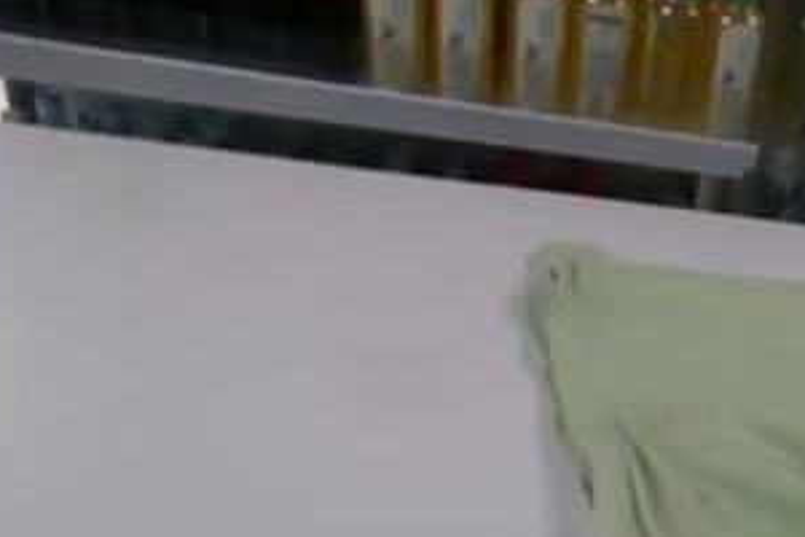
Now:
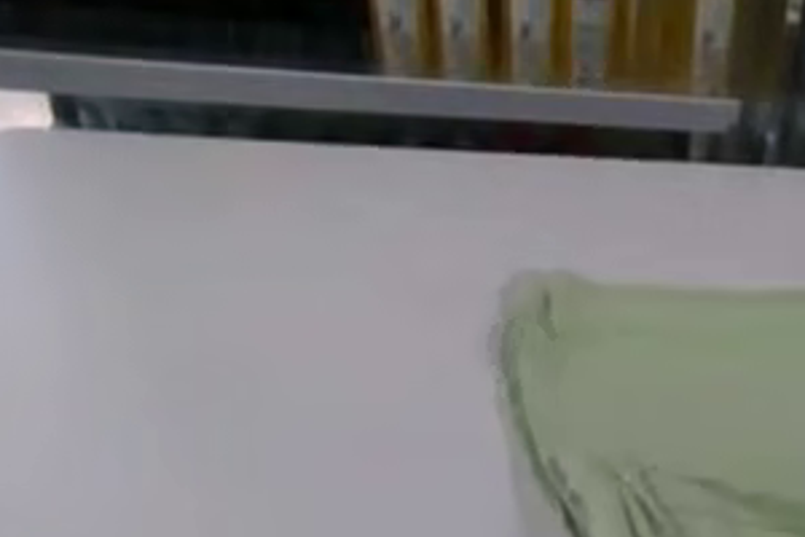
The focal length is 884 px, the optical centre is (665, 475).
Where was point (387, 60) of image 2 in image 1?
[377, 72]
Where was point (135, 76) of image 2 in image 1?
[92, 66]
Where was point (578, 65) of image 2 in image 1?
[587, 94]
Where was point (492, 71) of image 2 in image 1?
[493, 92]
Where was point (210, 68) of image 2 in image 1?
[178, 64]
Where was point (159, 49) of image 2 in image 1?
[122, 39]
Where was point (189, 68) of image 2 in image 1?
[153, 62]
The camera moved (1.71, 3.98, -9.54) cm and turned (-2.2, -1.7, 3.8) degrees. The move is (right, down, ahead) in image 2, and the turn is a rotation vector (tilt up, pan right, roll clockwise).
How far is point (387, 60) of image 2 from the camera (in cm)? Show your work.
Match in image 1: (377, 72)
Lens distortion: small
With the camera's turn undone = (377, 72) rotated by (2.2, 1.7, -3.8) degrees = (374, 54)
Disparity in x = 374 - 387 = -13 px
Pixels from centre = 374 - 665 = -291 px
Depth = (focal length * move right - pixels from centre * move ahead) / disparity = (884 * 1.71 - (-291) * (-9.54)) / (-13) = (1511.64 - 2776.14) / (-13) = -1264.5 / (-13) = 97.3 cm
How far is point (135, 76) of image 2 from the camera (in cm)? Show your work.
Match in image 1: (92, 66)
Lens distortion: too large to triangulate
Depth by eye: about 91.8 cm
